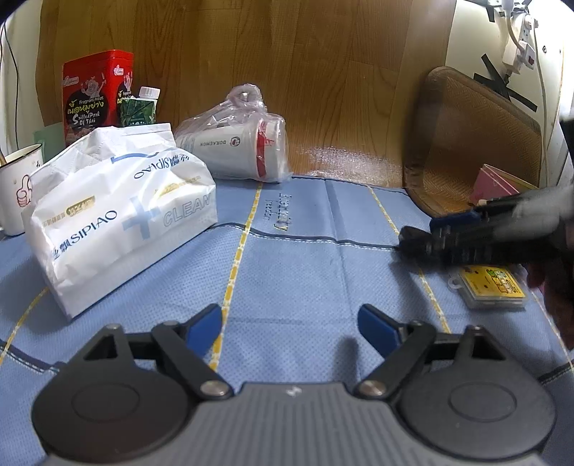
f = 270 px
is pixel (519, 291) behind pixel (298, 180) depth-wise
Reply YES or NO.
NO
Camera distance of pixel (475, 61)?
32.3 cm
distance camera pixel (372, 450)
3.9 cm
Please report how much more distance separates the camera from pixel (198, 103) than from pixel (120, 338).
28.4 cm
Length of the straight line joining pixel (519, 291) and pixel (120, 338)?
30.6 cm
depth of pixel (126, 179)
16.1 cm
